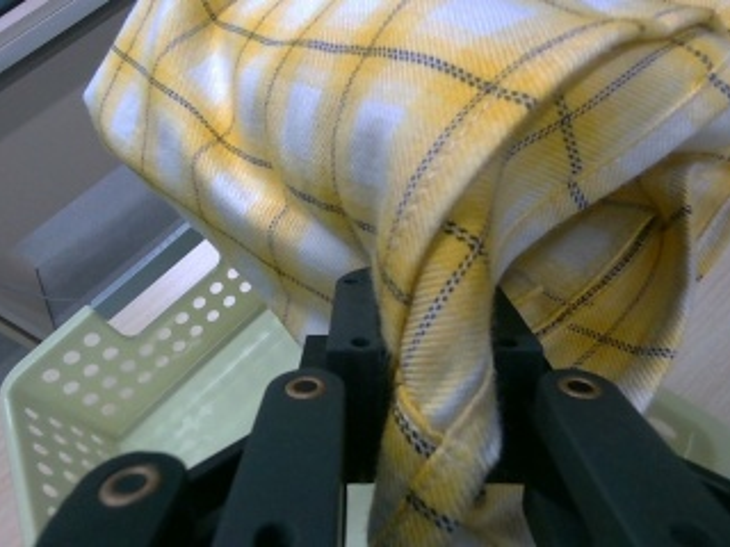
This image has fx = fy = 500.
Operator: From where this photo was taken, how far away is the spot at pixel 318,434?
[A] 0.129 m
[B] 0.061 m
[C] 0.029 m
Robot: B
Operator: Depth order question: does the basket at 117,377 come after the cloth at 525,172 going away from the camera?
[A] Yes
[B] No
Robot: A
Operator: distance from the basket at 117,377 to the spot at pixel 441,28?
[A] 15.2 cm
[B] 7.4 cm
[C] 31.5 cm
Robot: C
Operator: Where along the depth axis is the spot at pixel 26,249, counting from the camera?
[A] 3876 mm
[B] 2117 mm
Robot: B
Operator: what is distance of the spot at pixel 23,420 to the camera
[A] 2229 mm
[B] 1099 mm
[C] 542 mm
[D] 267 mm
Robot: D
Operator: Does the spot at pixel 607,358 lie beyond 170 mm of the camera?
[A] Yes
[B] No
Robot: B
